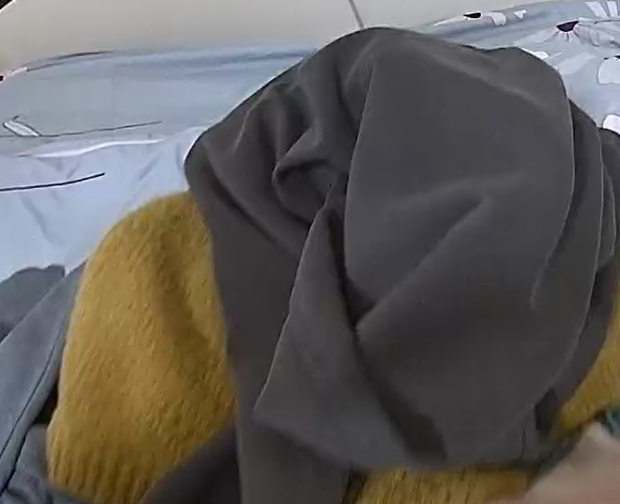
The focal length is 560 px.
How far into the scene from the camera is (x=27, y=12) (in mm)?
1397

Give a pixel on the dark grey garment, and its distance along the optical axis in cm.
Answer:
(408, 248), 23.8 cm

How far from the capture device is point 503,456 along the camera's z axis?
0.230 metres

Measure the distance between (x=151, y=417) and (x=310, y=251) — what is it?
0.111 meters

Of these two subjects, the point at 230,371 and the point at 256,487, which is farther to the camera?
the point at 230,371

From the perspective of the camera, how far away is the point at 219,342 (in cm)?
28.0

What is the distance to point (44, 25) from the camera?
142.1 cm

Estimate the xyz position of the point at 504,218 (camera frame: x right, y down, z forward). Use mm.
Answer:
(82, -18, 228)

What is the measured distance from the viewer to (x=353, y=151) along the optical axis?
292mm

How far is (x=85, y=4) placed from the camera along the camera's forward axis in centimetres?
138.6

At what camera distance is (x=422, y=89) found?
28.0 centimetres

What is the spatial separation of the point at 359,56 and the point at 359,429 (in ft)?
0.698

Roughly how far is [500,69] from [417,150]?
0.315 ft

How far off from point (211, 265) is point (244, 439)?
0.113 meters

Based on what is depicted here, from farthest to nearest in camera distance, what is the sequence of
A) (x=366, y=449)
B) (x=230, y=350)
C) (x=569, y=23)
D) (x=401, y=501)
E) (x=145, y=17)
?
(x=145, y=17), (x=569, y=23), (x=230, y=350), (x=401, y=501), (x=366, y=449)

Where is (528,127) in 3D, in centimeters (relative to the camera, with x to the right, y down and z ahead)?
(10.7, -6.7, 25.9)

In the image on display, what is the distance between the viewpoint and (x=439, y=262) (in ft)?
0.726

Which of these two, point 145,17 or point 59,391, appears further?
point 145,17
